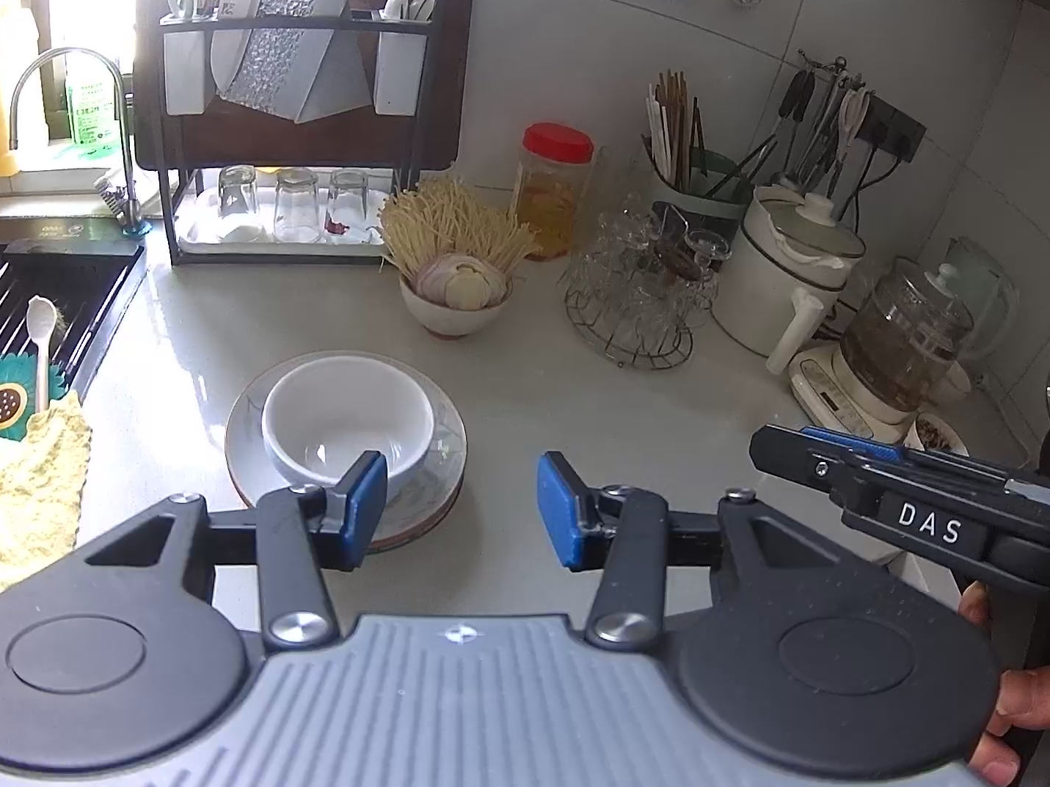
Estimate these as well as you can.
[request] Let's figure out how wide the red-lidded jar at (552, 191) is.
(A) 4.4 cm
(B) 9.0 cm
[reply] (B) 9.0 cm
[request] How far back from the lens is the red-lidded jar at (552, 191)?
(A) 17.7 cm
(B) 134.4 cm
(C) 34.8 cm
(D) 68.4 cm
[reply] (D) 68.4 cm
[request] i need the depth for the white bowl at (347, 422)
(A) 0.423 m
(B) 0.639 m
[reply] (A) 0.423 m
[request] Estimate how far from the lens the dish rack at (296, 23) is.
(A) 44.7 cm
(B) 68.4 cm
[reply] (A) 44.7 cm
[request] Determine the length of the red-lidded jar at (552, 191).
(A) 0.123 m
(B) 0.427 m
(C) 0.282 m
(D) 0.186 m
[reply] (D) 0.186 m
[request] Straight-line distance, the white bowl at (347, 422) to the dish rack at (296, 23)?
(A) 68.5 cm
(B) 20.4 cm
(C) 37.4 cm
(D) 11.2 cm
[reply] (C) 37.4 cm
